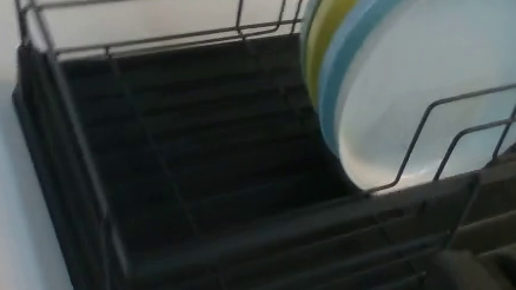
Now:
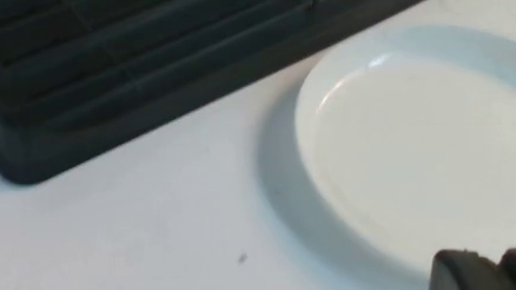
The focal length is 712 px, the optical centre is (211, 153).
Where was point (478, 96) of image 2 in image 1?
out of view
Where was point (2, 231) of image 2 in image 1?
out of view
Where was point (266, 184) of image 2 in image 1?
out of view
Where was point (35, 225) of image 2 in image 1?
out of view
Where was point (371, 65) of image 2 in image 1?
out of view
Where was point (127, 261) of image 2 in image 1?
out of view
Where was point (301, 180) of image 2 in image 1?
out of view
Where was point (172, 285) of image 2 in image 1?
out of view
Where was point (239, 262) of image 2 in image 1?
out of view
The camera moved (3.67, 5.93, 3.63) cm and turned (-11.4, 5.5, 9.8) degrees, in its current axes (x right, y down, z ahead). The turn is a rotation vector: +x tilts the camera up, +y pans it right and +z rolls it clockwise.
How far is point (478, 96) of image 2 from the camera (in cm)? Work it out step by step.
Same point in image 1: out of view, so can't triangulate
Depth by eye ≈ 42.6 cm
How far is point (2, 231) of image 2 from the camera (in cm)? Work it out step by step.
Same point in image 1: out of view, so can't triangulate
Depth by eye ≈ 37.0 cm
